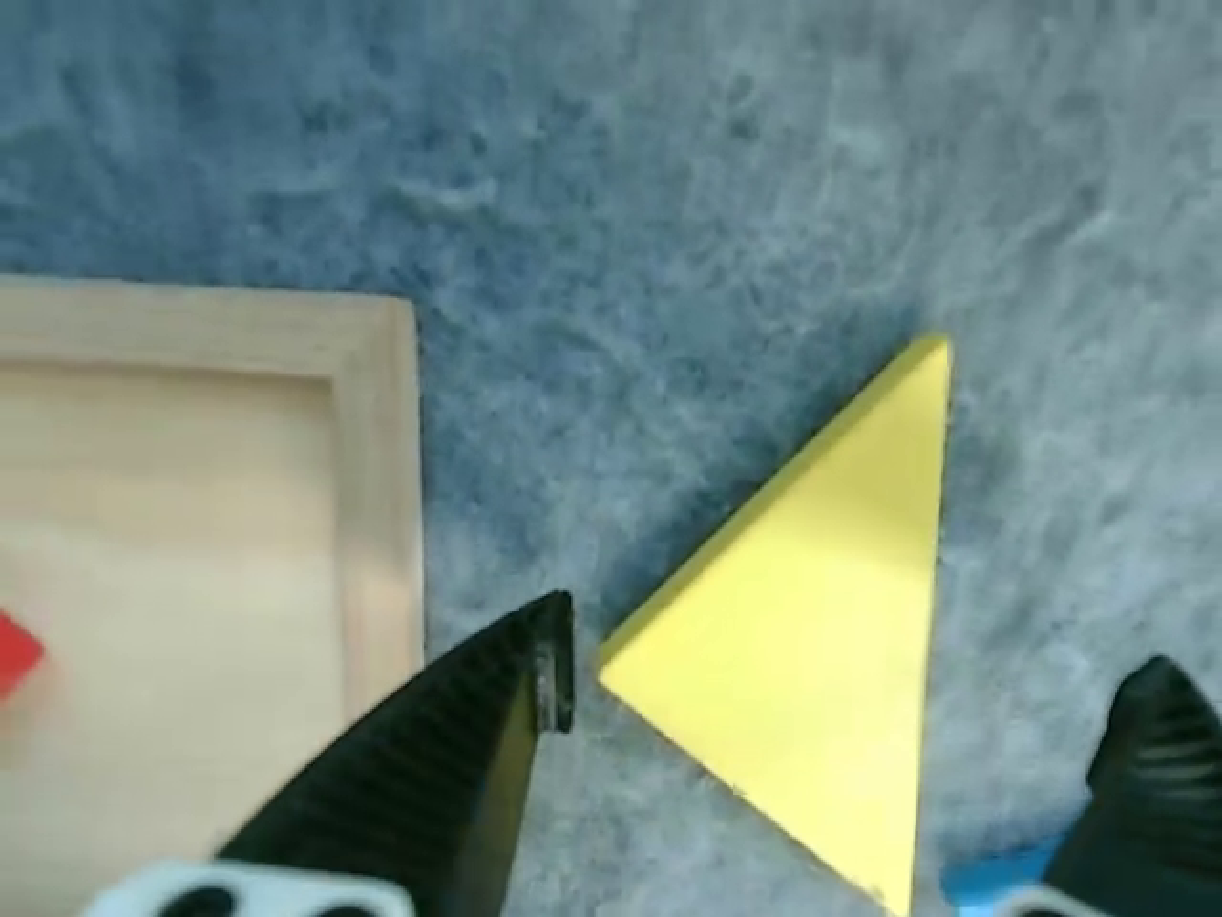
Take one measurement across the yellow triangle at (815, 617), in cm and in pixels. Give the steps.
True span ~ 4.2 cm
Endpoints: (642, 604), (930, 626)
Apparent span = sqrt((930 - 642)**2 + (626 - 604)**2) = 289 px
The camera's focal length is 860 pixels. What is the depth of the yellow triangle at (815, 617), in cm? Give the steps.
Distance from the camera = focal length * true span / apparent span = 860 * 4.2 / 289 = 12.5 cm
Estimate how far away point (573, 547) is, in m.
0.132
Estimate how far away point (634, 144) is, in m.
0.113
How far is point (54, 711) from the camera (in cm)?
14.0
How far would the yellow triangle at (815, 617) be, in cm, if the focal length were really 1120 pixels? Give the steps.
Distance from the camera = focal length * true span / apparent span = 1120 * 4.2 / 289 = 16.3 cm
